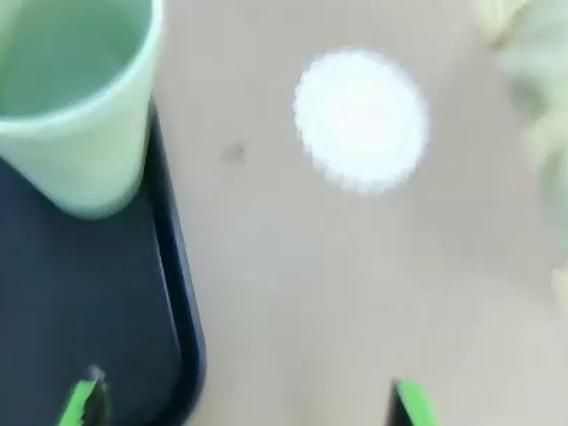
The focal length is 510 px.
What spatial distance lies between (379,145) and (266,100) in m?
0.085

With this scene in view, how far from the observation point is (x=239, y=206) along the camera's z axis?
322 millimetres

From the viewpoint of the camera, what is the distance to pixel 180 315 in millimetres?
293

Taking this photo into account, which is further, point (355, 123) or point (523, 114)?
point (523, 114)

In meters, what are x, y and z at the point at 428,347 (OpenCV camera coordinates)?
(0.100, 0.090, 0.333)

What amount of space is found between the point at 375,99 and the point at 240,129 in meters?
0.102

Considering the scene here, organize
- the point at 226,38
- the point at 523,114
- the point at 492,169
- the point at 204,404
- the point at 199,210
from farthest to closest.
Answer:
the point at 523,114 > the point at 492,169 > the point at 226,38 > the point at 199,210 > the point at 204,404

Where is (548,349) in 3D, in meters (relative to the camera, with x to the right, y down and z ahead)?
(0.211, 0.103, 0.359)

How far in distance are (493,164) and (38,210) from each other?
1.077 feet

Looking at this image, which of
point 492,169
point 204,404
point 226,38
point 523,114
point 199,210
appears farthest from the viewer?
point 523,114

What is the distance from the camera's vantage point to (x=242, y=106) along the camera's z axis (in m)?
0.337

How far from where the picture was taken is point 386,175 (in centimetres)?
35.2

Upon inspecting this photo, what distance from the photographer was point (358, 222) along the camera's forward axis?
339 mm

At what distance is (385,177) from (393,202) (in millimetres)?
19

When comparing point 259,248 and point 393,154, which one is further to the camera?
point 393,154

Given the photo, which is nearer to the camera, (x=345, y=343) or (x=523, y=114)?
(x=345, y=343)

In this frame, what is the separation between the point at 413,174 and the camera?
35.8 centimetres

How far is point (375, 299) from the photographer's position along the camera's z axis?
0.331 metres

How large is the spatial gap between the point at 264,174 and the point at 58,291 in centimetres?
14.9

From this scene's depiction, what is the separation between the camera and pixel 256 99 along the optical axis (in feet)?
1.117

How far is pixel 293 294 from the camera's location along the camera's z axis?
31.8 cm

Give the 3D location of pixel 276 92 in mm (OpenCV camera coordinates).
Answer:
(-5, -83, 345)

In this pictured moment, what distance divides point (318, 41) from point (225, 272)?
18.1 cm
